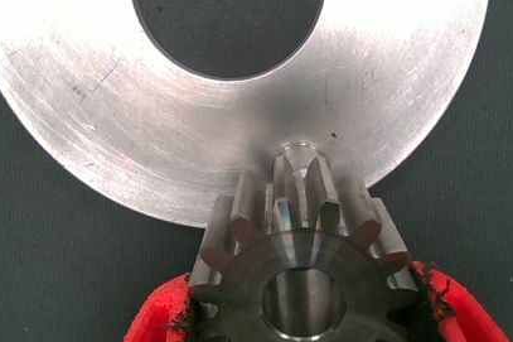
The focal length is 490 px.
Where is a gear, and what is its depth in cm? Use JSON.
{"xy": [300, 274], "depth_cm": 8.9}
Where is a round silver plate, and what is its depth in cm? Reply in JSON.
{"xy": [160, 135], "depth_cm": 13.5}
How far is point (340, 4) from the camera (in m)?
0.127
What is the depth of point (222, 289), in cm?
8.6
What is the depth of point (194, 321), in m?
0.084
